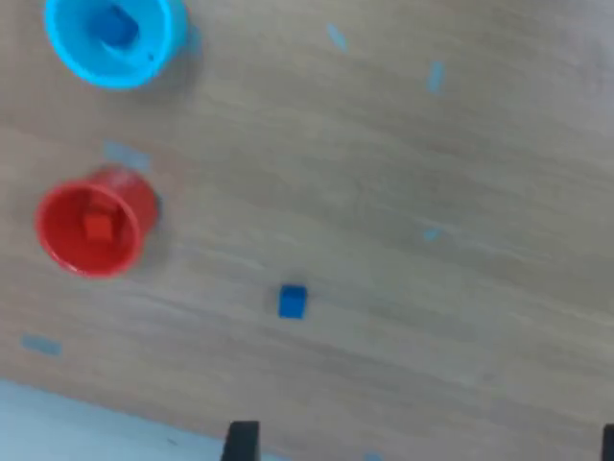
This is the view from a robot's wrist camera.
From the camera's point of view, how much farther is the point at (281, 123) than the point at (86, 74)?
7.8 centimeters
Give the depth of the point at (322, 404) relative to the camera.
66.7 centimeters
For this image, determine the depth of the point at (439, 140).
53.8 centimeters
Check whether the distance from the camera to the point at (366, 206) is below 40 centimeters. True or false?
false
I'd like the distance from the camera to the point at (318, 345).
63.6 centimeters
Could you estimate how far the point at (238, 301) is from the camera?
62.2 centimeters
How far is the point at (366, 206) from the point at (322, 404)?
24.5 centimeters
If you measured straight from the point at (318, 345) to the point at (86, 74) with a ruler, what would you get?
35.3 centimeters
